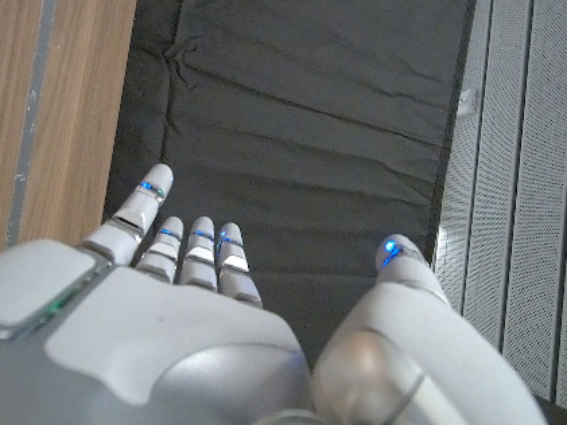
point (x=539, y=22) depth from viewpoint: 140.7 cm
camera-to-point (x=441, y=11) distance: 86.8 cm
point (x=329, y=108) distance from viewpoint: 76.0 cm
farther from viewpoint point (x=303, y=108) vs point (x=216, y=54): point (x=303, y=108)
